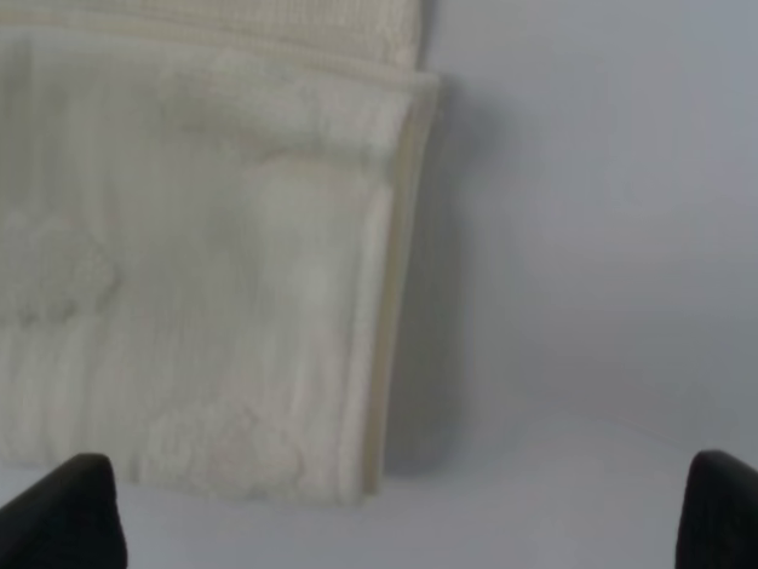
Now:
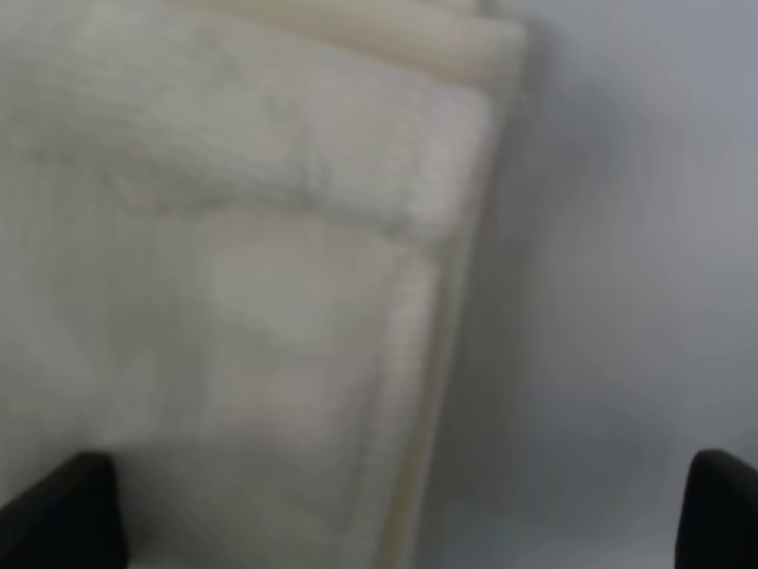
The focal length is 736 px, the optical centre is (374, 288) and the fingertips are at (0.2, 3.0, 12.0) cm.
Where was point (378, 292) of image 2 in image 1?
[357, 204]
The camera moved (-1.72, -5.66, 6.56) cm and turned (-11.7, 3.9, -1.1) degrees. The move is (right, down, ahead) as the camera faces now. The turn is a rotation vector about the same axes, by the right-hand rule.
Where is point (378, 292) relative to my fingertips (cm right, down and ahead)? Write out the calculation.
Same point in image 1: (357, 204)
Lens distortion: small
Without the rotation = (357, 204) rotated by (11.7, -3.9, 1.1) degrees = (308, 44)
Shift in y = 44 - 292 = -248 px
Pixels from centre = 44 - 288 = -244 px
Depth = (focal length * move down - pixels from centre * move ahead) / shift = (736 * (-5.66) - (-244) * 6.56) / (-248) = (-4165.76 - (-1600.64)) / (-248) = -2565.12 / (-248) = 10.3 cm
Right of the camera = (x - centre x) * depth / focal length = (378 - 374) * 10.3 / 736 = 0.1 cm
Down from the camera = (y - centre y) * depth / focal length = (292 - 288) * 10.3 / 736 = 0.1 cm
Offset = (right, down, depth) - fingertips = (0.1, 0.1, 10.3) - (0.2, 3.0, 12.0) = (-0.1, -2.9, -1.7) cm
Would closing now pinch that exact spot? no
